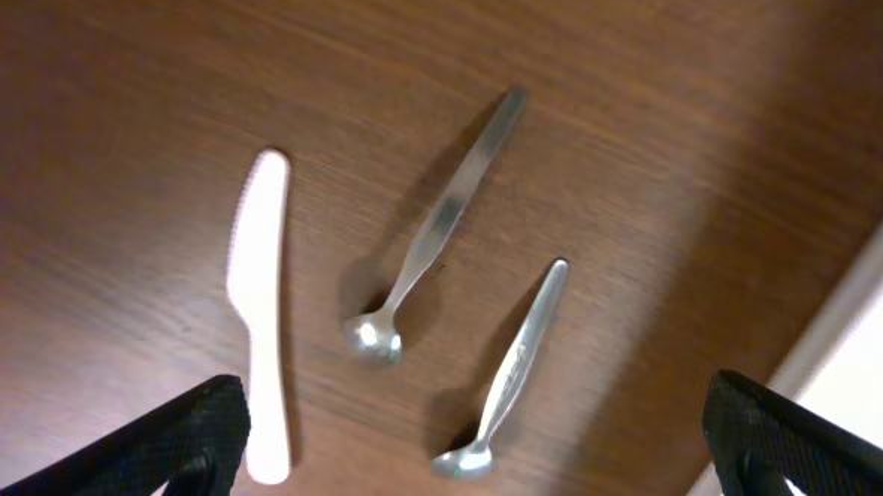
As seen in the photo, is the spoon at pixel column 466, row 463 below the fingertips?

Yes

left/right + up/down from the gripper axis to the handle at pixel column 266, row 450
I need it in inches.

Left by 4.3 in, down by 5.5 in

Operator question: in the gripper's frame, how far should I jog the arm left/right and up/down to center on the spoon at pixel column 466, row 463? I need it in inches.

Left by 0.2 in, down by 5.1 in

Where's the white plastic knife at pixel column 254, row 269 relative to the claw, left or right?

Left

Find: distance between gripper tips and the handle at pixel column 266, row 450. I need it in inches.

~8.0 in

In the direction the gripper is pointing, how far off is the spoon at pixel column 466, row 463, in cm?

~8.6 cm

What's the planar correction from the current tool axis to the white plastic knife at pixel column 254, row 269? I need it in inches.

Left by 3.8 in, down by 1.5 in

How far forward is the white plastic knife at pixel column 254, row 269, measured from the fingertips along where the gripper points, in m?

~0.110 m

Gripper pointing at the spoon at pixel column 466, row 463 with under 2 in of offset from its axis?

No

